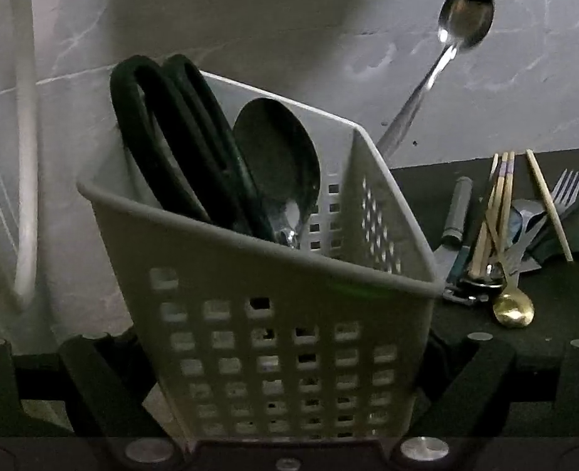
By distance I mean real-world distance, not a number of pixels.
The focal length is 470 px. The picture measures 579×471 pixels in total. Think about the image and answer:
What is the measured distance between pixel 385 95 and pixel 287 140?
0.287m

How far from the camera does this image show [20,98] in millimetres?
351

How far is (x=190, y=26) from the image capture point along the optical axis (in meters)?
0.382

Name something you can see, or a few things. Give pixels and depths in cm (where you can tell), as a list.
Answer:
- grey perforated plastic caddy (277, 303): 9.8 cm
- silver spoon (440, 65)

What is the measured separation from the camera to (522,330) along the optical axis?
0.882 ft

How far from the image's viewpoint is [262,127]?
17.9 centimetres

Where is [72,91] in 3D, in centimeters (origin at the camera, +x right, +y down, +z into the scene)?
(-20.8, -13.5, 39.9)

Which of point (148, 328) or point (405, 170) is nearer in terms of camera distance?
point (148, 328)

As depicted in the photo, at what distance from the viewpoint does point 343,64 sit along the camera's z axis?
1.363 feet

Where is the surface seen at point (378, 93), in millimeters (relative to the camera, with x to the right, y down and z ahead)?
(87, -137, 434)

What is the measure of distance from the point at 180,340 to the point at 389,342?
1.88 inches

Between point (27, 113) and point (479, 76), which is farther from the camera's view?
point (479, 76)

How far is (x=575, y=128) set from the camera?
1.554 ft

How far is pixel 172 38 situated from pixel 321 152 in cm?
26.3

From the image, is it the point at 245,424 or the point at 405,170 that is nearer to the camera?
the point at 245,424

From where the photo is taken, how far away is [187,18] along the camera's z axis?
37.7 cm

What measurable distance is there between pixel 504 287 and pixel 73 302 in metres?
0.475

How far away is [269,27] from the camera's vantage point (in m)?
0.390
